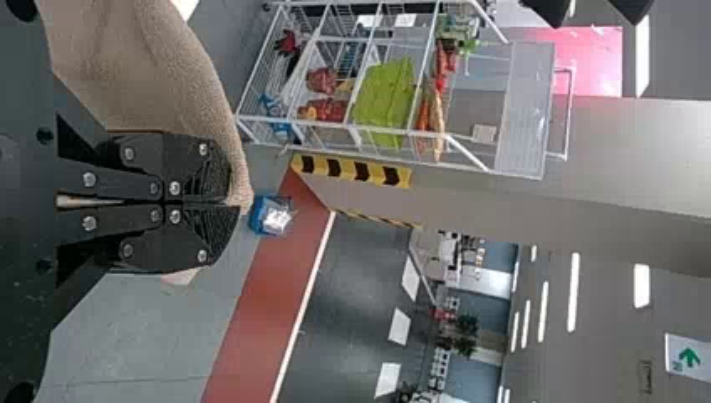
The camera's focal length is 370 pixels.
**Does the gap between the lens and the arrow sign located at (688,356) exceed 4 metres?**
no

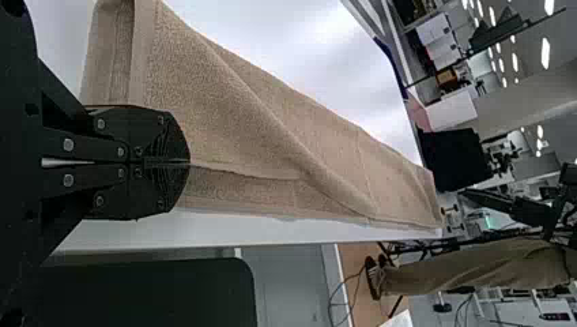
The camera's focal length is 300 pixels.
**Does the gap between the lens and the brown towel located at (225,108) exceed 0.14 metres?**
yes

